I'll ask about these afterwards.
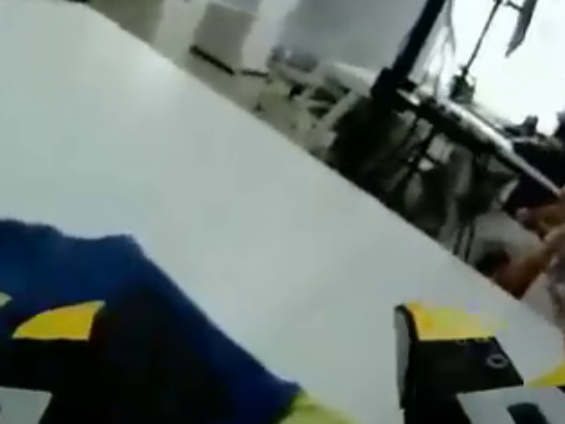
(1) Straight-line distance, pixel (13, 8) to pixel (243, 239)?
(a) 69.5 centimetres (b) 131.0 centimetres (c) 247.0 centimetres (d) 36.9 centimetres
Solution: (a)
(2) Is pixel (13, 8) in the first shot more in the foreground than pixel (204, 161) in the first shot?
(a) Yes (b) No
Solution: (b)
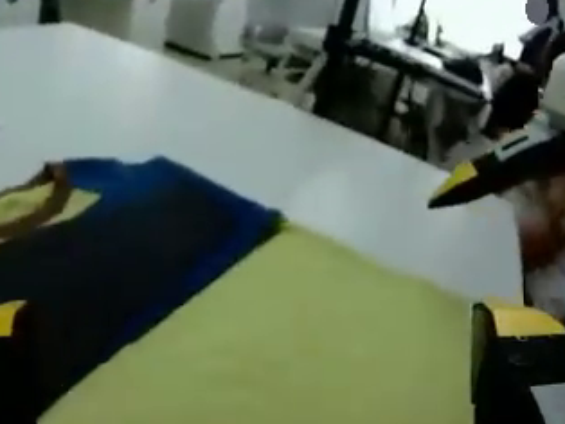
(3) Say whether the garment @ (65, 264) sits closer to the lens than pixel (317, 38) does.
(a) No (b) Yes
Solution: (b)
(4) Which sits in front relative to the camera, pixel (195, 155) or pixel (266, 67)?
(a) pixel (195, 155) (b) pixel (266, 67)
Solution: (a)
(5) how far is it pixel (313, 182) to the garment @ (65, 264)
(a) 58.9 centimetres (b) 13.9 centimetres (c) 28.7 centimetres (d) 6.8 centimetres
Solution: (c)
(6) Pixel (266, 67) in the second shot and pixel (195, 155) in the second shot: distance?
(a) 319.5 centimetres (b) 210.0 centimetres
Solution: (a)
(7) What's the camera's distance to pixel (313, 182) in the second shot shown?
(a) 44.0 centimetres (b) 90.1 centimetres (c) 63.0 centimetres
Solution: (a)
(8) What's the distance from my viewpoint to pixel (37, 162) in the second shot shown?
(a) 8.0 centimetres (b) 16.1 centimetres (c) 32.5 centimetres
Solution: (c)
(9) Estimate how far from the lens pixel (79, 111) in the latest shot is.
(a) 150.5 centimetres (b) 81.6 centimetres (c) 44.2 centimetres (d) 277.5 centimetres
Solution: (c)
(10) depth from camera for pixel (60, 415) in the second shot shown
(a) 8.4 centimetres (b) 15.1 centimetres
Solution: (b)
